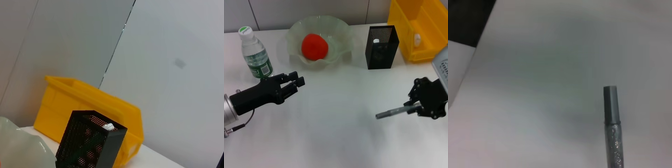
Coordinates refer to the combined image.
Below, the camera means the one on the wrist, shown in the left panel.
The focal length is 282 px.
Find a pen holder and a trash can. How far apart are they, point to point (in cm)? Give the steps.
Pen holder: pixel (88, 154), depth ≈ 42.2 cm
Trash can: pixel (90, 105), depth ≈ 54.8 cm
Offset in the image plane ≈ 6.0 cm
Depth offset = 54.8 - 42.2 = 12.6 cm
Distance = √(offset in the image plane² + depth offset²) = √(6.0² + 12.6²) = 14.0 cm
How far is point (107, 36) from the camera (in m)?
0.829
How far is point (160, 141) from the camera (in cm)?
84.7
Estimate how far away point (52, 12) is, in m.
0.595
